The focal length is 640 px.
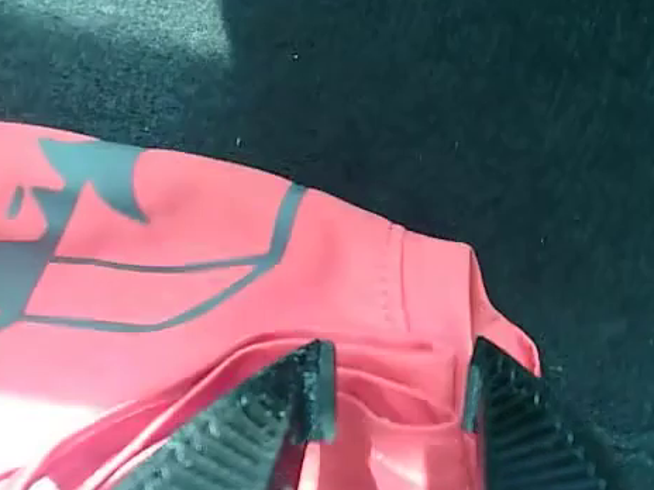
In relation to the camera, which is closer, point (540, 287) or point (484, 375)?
point (484, 375)

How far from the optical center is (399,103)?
0.186m

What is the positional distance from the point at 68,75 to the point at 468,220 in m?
0.123

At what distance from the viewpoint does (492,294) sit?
19.2 centimetres

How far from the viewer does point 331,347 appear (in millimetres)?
129

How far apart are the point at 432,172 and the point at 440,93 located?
0.89 inches

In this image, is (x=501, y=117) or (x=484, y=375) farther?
(x=501, y=117)

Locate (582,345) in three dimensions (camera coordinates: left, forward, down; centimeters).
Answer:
(-7.9, 19.5, 3.1)

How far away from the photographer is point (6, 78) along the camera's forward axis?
0.189 meters

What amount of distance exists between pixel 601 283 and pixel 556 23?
7.8 cm

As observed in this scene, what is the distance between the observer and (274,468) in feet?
0.317

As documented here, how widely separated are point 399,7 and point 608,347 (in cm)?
12.0

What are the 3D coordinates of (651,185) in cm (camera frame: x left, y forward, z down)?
(-9.6, 18.7, -1.8)

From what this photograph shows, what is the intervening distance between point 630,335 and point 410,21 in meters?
0.116

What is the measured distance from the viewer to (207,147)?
7.45 inches

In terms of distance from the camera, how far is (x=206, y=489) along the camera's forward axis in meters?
0.090

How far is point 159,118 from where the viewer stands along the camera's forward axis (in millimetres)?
188

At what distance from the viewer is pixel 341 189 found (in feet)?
0.621

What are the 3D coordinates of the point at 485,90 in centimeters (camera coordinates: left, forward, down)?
(-4.6, 18.5, -4.5)
